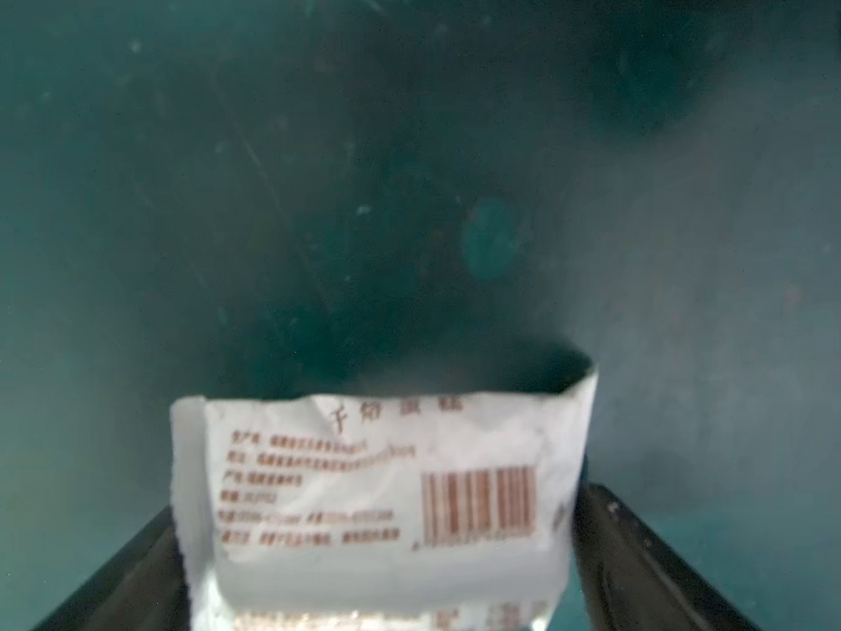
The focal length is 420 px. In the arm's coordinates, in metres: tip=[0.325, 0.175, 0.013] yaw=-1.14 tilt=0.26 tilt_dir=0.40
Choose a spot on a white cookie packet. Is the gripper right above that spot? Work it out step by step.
White cookie packet: at (379, 496)
Where the gripper would land: (382, 519)
Error right in the image ~ -0.001 m
Error up in the image ~ 0.013 m
Image right, in the arm's axes = (cos(yaw), sin(yaw)) = (cos(-1.14), sin(-1.14)) = (0.418, -0.909)
Image up, in the arm's axes = (-sin(yaw), cos(yaw)) = (0.909, 0.418)
Move = error right * image right + error up * image up = -0.001 * (0.418, -0.909) + 0.013 * (0.909, 0.418) = (0.011, 0.006) m
New position = tip + move = (0.325, 0.175) + (0.011, 0.006) = (0.336, 0.181) m
Length of the move = sqrt(0.011**2 + 0.006**2) = 0.013 m
Lined up (within 0.02 m)? 0.013 < 0.02, so yes
